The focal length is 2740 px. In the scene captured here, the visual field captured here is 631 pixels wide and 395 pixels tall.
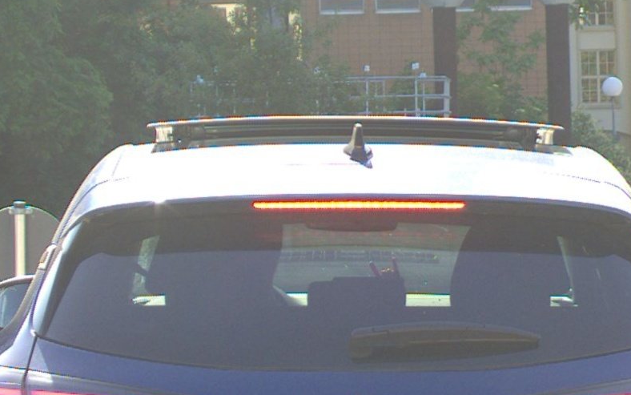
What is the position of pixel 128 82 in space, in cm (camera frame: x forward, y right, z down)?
(5488, -372, -226)

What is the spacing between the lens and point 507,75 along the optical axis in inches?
2508

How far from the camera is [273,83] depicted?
4145 centimetres

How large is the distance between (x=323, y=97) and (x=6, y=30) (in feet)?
43.6

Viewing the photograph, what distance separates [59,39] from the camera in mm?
54665

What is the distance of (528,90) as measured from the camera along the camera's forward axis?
221 ft

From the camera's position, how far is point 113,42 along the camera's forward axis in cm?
6161

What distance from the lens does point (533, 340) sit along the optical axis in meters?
5.12

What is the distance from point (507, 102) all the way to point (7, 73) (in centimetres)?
1440

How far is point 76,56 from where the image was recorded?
54400 mm

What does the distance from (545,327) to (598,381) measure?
16 cm

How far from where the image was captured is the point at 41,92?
53.5m

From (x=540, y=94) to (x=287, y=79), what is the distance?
23.4m

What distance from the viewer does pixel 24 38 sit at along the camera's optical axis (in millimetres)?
52833

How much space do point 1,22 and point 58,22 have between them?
1119 millimetres

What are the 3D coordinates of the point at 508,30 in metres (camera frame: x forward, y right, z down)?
(67.23, 4.73, -4.06)

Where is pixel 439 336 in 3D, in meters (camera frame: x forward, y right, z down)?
(4.85, 0.22, 0.24)
